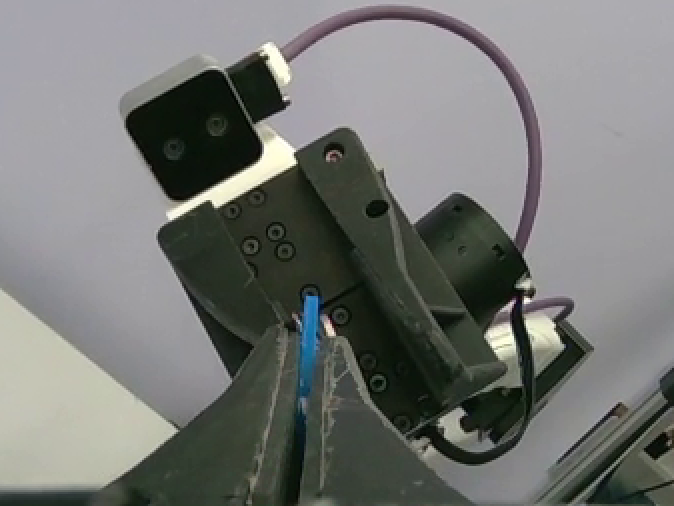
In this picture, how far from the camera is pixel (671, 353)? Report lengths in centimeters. 80.2 centimetres
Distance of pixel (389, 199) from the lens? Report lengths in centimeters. 25.0 centimetres
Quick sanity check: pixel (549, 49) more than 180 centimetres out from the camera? no
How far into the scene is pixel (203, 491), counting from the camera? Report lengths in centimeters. 7.7 centimetres
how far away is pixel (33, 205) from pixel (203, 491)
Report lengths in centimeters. 90.5 centimetres
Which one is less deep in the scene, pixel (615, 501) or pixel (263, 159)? pixel (263, 159)
